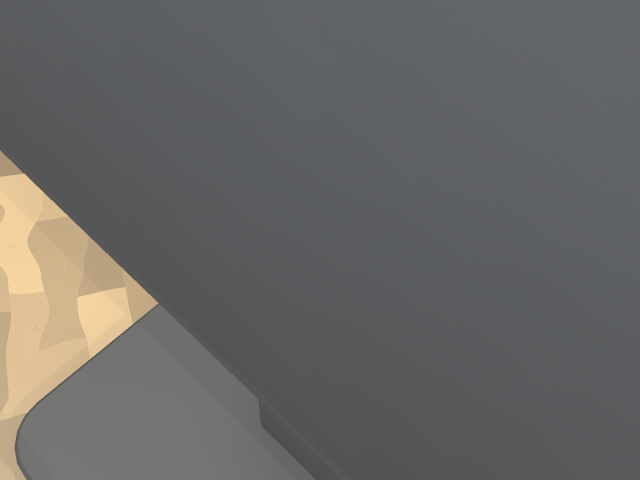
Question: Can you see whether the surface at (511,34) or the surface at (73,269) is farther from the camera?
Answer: surface at (73,269)

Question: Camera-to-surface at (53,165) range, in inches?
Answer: 15.5

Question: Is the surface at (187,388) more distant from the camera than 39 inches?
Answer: no

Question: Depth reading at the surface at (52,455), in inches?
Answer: 17.7

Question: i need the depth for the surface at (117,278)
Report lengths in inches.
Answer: 20.0

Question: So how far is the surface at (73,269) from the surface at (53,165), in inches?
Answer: 5.0

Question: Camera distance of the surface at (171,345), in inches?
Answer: 18.8

